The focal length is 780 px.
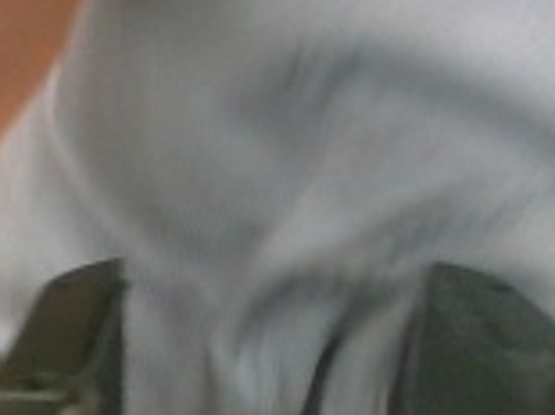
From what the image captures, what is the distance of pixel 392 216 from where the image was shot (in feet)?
0.36

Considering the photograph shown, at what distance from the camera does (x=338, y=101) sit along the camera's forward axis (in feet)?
0.44

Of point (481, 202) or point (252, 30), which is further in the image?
point (252, 30)

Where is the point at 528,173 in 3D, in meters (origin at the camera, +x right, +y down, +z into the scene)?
(0.032, -0.004, 0.105)

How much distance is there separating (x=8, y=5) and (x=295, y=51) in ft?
0.37

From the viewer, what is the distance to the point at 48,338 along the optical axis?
0.08 metres

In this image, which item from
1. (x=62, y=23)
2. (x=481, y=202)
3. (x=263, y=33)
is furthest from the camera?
(x=62, y=23)

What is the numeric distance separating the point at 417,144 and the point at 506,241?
0.69 inches

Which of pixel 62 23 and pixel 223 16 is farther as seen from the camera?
pixel 62 23

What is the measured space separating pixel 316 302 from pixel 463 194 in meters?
0.03

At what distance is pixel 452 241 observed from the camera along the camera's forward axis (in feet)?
0.36

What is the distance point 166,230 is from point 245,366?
2.8cm

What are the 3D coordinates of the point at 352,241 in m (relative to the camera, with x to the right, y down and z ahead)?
(0.010, 0.005, 0.111)

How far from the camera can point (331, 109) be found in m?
0.14

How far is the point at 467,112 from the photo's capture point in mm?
106

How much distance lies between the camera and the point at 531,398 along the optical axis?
0.07 meters

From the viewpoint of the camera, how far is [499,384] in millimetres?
79

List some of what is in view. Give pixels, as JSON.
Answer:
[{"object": "light blue ribbed cloth", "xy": [513, 87]}]
